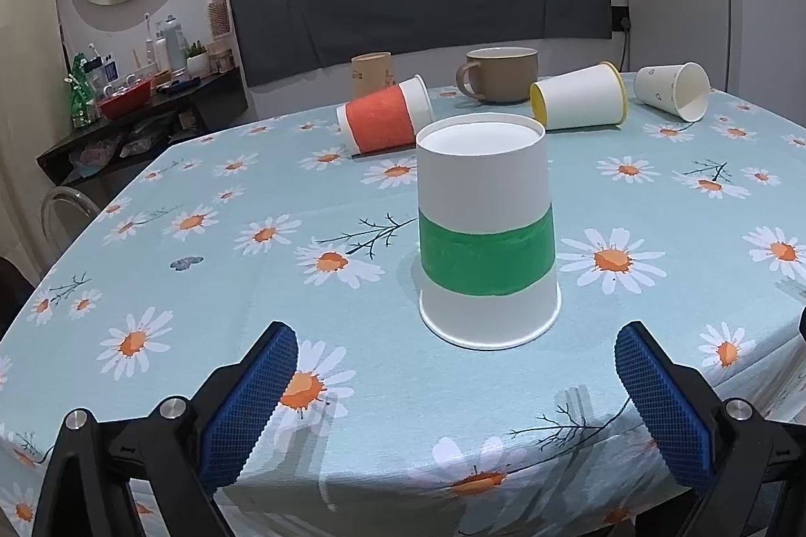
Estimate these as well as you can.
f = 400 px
**In the wrist camera image, does the orange cup at pixel (x=385, y=119) need to be moved right or left to be at the small white cup at pixel (x=678, y=90)?**
right

**right or left: where does the small white cup at pixel (x=678, y=90) have to go to get to the tan cup at pixel (x=371, y=69)?**
left

**From this view, does the orange cup at pixel (x=385, y=119) appear wider than 0.1 meters? (Y/N)**
N

